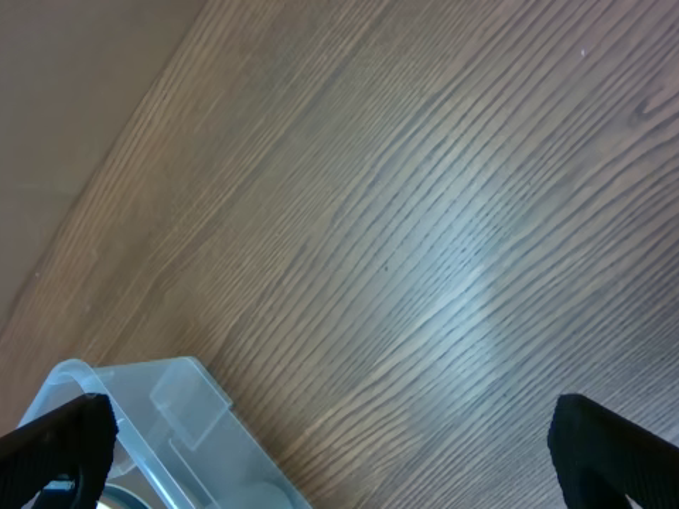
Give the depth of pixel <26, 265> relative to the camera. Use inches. Somewhere near 21.6 in.
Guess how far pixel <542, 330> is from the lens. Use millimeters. Its depth is about 338 mm.
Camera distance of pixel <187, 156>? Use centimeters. The camera is 46.4 cm from pixel <187, 156>.
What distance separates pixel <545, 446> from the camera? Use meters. The depth is 0.337 m.
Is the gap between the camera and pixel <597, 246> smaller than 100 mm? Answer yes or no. No.
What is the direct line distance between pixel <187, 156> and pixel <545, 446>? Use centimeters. About 40.9 cm.
